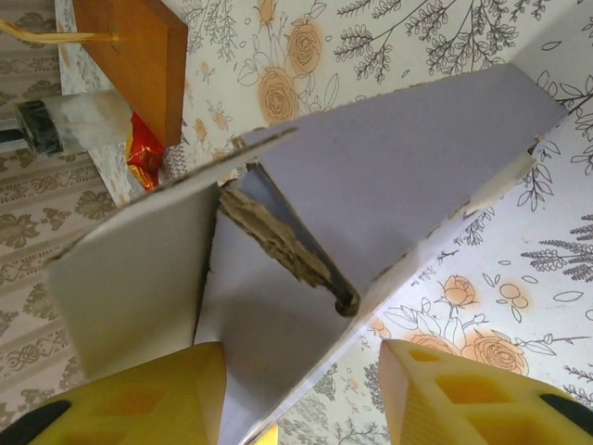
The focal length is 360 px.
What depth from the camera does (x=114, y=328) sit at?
0.067m

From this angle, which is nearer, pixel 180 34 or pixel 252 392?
pixel 252 392

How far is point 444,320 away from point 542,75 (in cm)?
13.2

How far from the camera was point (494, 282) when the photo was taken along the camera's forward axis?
0.573 ft

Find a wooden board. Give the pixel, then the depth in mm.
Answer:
(130, 65), 349 mm

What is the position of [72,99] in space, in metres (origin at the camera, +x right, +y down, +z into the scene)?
(-0.256, -0.138, 0.404)

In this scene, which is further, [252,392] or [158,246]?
[252,392]

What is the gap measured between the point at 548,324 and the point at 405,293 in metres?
0.075

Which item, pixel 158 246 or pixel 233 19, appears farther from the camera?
pixel 233 19

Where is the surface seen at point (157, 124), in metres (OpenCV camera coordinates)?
(-0.138, -0.095, 0.353)

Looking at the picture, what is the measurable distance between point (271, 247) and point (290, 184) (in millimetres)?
11

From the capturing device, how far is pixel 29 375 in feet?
1.878

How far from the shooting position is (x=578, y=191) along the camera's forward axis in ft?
0.447

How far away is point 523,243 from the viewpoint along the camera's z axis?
0.518ft

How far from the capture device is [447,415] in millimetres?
59

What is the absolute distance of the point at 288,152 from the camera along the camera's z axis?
0.066m

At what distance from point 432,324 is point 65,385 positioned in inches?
24.89

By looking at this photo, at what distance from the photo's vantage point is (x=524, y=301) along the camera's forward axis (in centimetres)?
16.7
